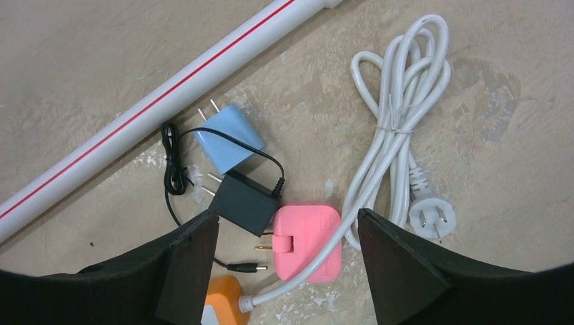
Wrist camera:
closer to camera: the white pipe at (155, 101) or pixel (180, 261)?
pixel (180, 261)
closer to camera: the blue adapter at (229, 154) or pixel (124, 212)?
the blue adapter at (229, 154)
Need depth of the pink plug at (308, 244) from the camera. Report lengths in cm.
24.1 centimetres
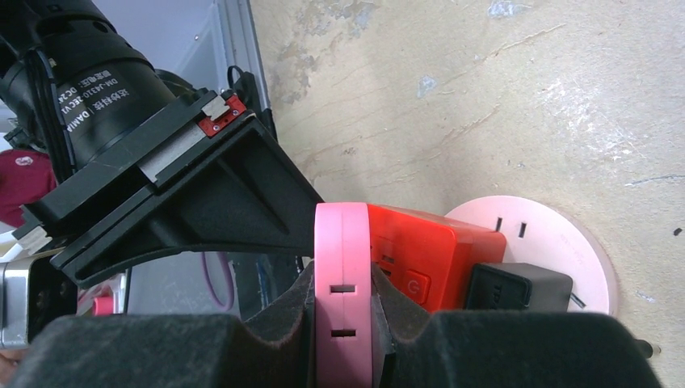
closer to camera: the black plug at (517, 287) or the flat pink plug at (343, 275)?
the flat pink plug
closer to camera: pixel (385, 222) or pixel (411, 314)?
pixel (411, 314)
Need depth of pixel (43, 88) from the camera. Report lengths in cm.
13.6 centimetres
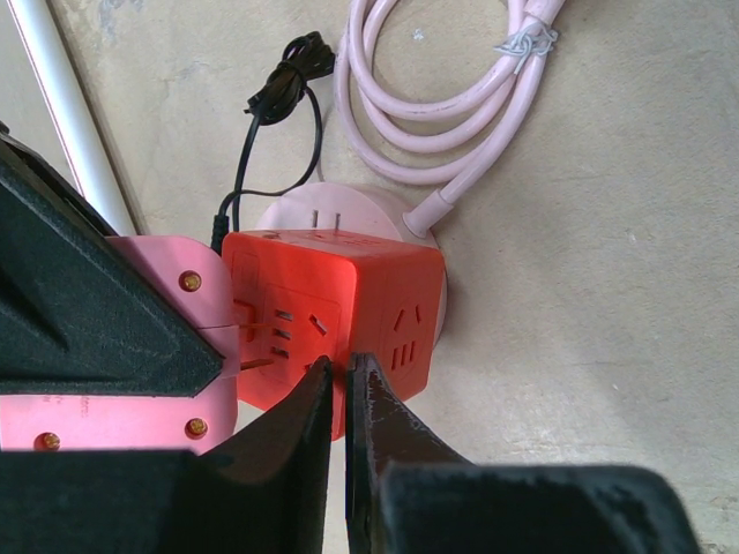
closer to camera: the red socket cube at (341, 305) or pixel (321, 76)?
the red socket cube at (341, 305)
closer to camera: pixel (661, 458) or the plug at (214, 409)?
the plug at (214, 409)
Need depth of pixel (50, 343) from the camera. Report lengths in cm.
11.7 centimetres
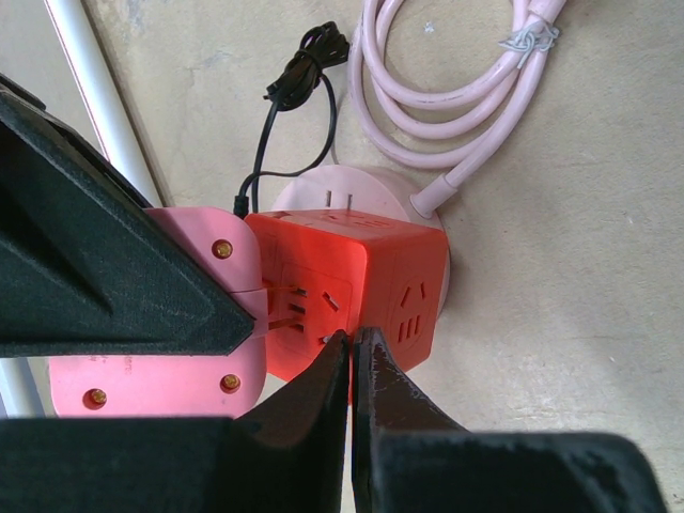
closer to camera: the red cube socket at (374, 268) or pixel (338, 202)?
the red cube socket at (374, 268)
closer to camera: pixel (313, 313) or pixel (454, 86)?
pixel (313, 313)
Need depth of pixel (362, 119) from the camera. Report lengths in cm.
23.6 centimetres
